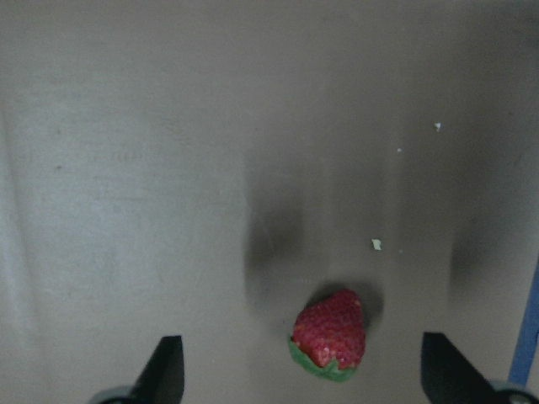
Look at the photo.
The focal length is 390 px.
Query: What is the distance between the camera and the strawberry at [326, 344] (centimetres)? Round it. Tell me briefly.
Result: 16 cm or so.
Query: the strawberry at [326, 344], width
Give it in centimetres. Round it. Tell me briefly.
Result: Just about 3 cm.
